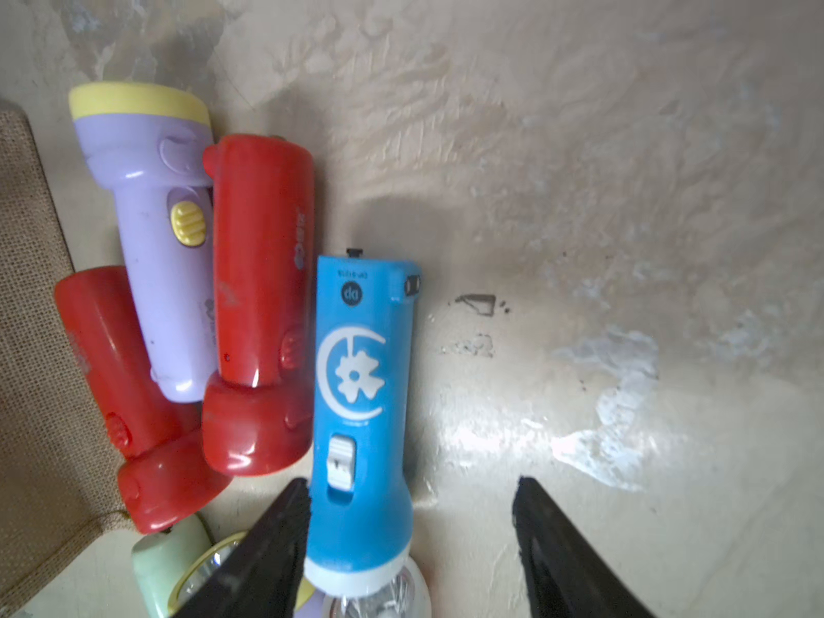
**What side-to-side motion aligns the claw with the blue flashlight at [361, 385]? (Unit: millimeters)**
19 millimeters left

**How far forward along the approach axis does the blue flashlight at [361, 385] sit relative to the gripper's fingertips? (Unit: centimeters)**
around 3.6 centimeters

